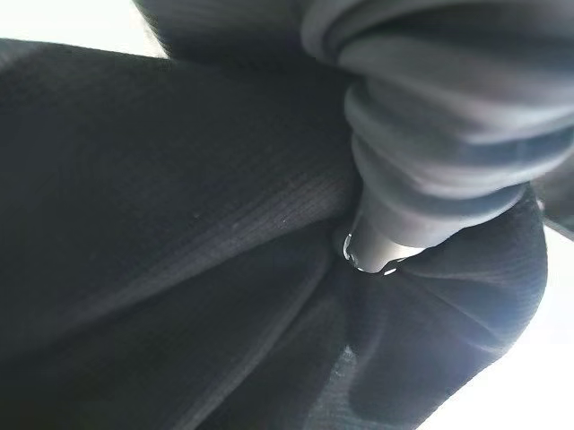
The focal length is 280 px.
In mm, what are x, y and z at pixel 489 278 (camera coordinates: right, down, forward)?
(56, 14, 82)

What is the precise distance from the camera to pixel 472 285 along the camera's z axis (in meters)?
0.09

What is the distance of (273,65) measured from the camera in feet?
0.24

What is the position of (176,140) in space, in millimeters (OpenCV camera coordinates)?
(-30, -23, 70)

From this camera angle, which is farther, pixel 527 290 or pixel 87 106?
pixel 527 290

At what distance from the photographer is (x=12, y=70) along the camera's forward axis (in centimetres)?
5.3

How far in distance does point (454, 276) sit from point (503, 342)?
0.04 metres

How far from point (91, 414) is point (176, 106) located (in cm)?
7.7

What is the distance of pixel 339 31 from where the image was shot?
60mm

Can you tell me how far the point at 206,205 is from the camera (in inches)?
2.77

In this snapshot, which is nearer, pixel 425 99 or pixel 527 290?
pixel 425 99

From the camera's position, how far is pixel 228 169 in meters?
0.07

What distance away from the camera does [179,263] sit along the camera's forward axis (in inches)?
2.80

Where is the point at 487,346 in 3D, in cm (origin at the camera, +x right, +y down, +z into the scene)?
(6.3, 3.9, 9.4)

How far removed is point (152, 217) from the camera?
69 millimetres

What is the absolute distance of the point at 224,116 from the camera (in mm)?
71

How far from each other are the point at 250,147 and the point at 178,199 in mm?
22

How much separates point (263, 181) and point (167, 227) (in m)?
0.03

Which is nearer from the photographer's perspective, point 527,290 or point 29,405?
point 29,405

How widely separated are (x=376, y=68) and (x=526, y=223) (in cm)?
6.1
